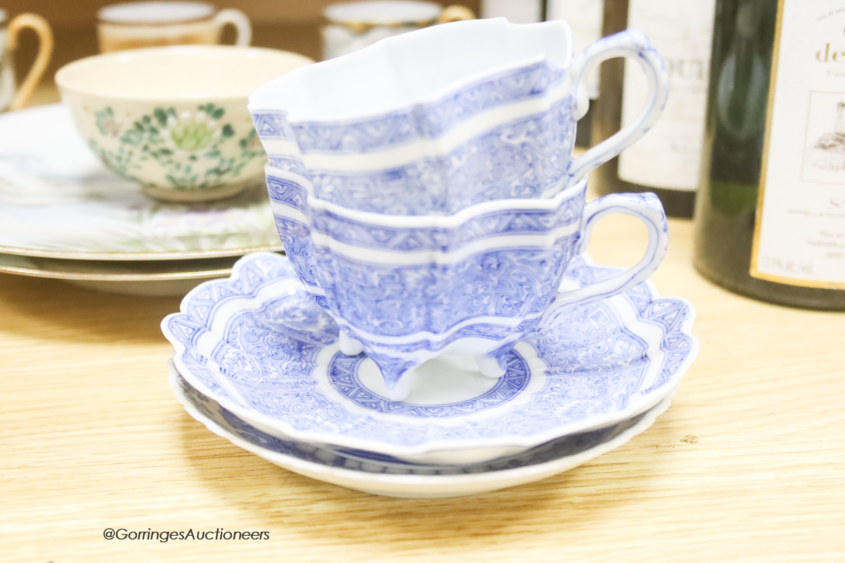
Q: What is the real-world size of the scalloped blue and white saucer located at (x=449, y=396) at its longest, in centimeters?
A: 13.1cm
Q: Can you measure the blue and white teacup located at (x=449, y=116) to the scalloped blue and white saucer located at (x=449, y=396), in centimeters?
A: 7.7cm
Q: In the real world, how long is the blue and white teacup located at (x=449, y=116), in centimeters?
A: 9.8cm
